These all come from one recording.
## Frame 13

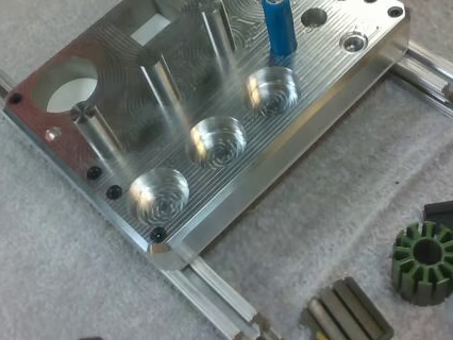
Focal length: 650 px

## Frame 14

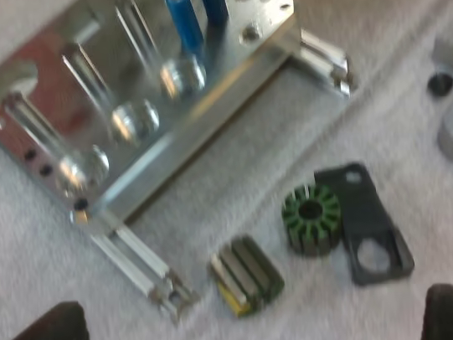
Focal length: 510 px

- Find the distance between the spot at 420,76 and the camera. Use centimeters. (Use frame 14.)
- 42.5 cm
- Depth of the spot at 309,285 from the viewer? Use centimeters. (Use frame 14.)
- 36.2 cm
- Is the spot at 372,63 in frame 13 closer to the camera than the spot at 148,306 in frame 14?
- No
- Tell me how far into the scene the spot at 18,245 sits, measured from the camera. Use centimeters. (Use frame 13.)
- 48.5 cm
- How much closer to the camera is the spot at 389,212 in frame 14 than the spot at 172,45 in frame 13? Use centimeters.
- 9.9 cm
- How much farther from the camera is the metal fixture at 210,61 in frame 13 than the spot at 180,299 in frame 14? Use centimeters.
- 9.1 cm
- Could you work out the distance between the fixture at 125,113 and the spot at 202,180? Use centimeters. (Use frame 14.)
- 8.2 cm
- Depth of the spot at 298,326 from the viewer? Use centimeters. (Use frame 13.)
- 41.1 cm
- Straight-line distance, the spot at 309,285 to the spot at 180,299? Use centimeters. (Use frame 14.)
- 9.3 cm
